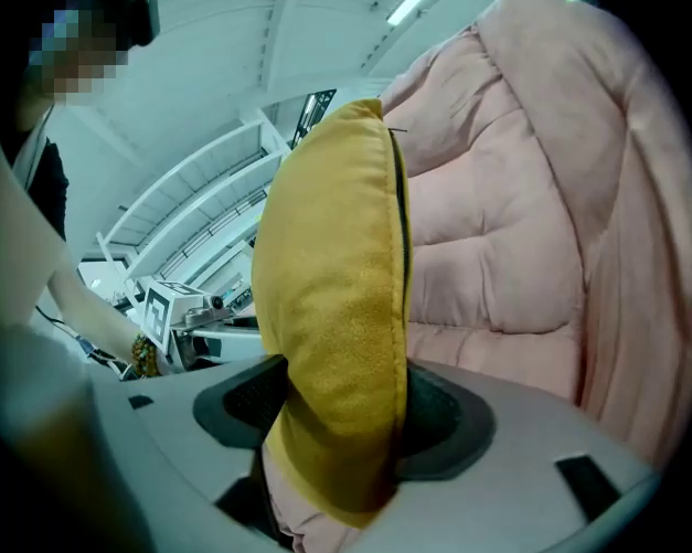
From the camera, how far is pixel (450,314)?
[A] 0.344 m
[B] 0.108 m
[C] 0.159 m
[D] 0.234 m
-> D
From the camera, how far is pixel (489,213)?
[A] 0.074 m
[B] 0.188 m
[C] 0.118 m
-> B
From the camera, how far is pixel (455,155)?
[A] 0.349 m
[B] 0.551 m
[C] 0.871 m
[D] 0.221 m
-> D
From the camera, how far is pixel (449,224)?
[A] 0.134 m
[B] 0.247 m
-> B
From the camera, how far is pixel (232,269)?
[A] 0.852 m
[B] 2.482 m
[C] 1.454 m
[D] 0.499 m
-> D
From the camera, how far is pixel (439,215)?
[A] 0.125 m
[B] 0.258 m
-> B
